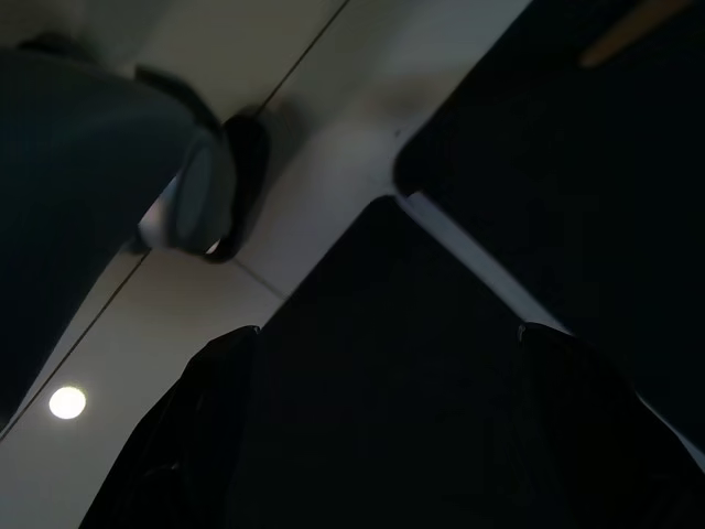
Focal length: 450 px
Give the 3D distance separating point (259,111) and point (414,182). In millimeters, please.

243

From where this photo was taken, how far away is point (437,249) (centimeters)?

68.7

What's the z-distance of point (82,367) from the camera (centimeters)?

62.2

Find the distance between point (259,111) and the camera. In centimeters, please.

61.7

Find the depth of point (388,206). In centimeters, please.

66.4

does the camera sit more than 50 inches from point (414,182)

no

